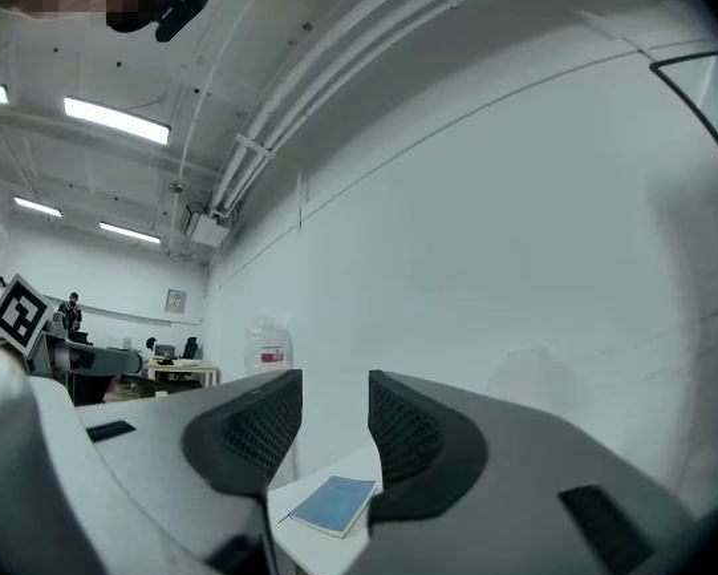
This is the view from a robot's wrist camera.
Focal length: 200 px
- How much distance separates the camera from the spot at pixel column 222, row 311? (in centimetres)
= 292.2
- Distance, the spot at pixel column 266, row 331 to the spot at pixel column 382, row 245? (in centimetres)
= 96.1
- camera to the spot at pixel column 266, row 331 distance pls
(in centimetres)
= 127.8
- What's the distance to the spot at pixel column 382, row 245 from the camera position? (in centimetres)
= 99.4
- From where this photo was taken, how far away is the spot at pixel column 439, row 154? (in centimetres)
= 83.9
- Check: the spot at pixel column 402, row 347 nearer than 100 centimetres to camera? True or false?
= true
